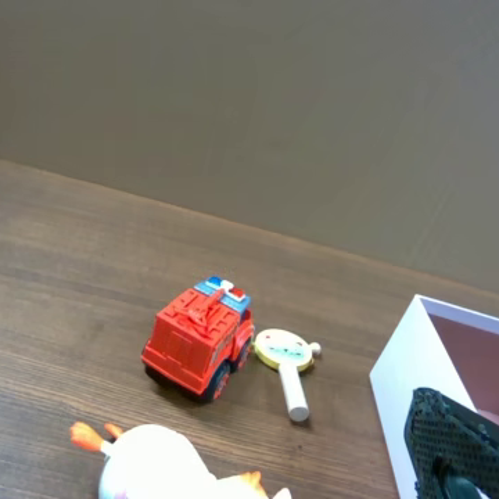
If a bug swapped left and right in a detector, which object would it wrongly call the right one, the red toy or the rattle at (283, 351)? the red toy
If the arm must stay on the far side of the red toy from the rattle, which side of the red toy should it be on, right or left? left
